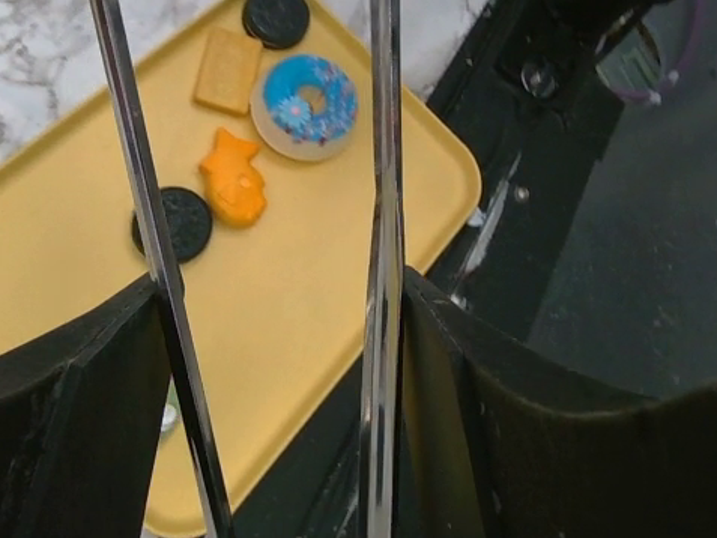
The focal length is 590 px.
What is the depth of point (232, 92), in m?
0.38
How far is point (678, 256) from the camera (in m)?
0.47
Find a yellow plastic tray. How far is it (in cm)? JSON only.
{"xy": [30, 250], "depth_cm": 32.3}
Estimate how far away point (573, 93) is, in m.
0.48
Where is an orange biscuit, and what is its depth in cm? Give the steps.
Position in the image: (232, 56)
Edge pixels: (200, 64), (254, 78)
Apparent size = √((254 − 200)² + (78 − 64)²) = 56 px
Actual size ≈ 3.5 cm
Depth = focal length × actual size ÷ apparent size = 590 × 3.5 ÷ 56 = 36.9 cm
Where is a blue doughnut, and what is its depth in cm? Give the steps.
Position in the image: (295, 74)
Edge pixels: (276, 65), (344, 133)
Apparent size = √((344 − 276)² + (133 − 65)²) = 96 px
Actual size ≈ 6.0 cm
Depth = focal length × actual size ÷ apparent size = 590 × 6.0 ÷ 96 = 36.9 cm
